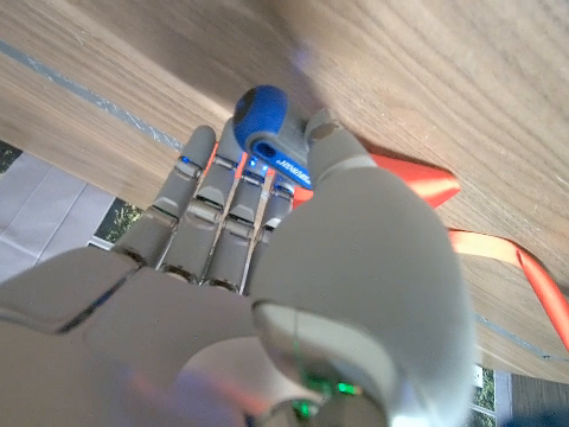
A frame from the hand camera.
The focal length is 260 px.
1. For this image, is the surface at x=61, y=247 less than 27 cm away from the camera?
No.
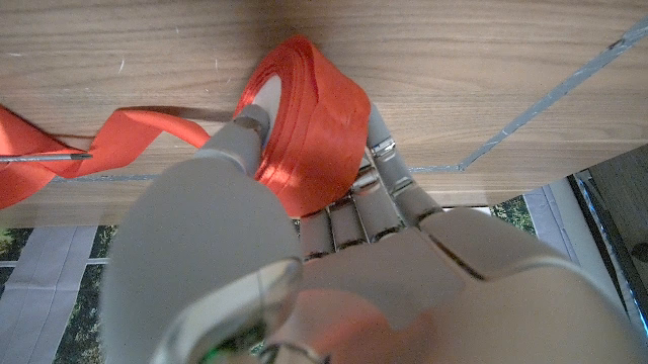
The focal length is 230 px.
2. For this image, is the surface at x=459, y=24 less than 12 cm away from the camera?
No.
